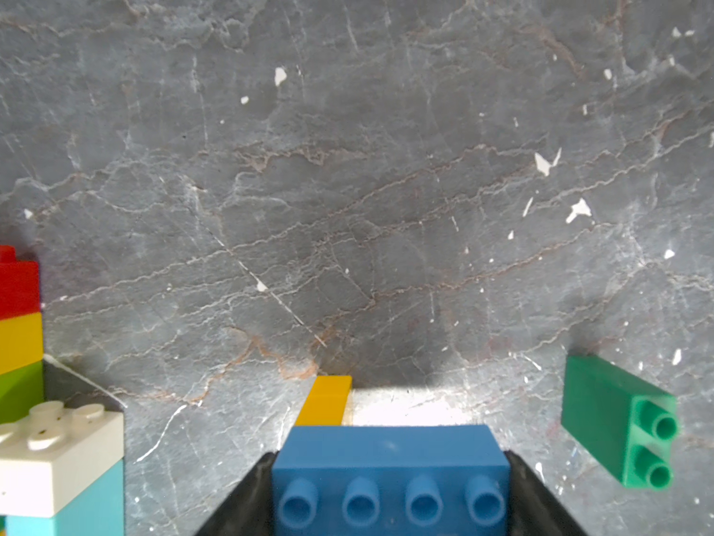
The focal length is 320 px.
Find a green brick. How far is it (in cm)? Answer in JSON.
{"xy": [620, 420], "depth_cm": 11.2}
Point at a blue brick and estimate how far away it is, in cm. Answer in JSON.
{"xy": [392, 497], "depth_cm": 8.4}
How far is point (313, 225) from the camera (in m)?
0.130
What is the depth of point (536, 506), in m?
0.072
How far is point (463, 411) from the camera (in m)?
0.144
